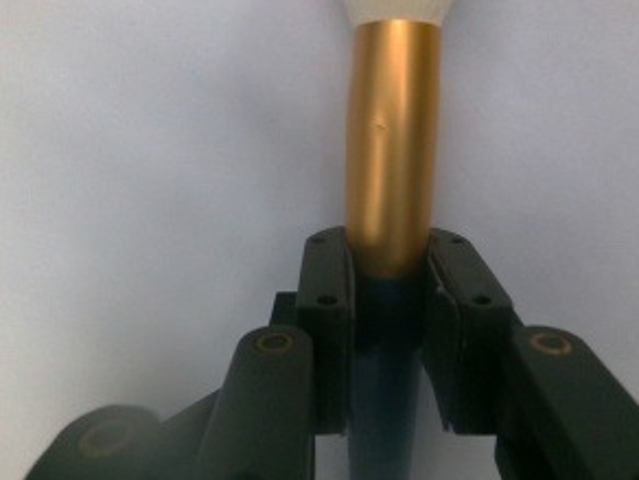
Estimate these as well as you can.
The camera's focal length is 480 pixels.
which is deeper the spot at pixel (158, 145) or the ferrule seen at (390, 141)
The spot at pixel (158, 145).
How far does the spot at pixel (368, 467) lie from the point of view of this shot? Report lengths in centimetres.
~9.6 cm.
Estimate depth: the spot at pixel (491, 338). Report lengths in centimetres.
~6.6 cm.
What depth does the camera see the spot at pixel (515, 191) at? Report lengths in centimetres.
~10.2 cm.
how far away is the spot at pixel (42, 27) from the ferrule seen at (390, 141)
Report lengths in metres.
~0.086 m.
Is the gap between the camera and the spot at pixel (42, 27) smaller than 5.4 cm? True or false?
False.
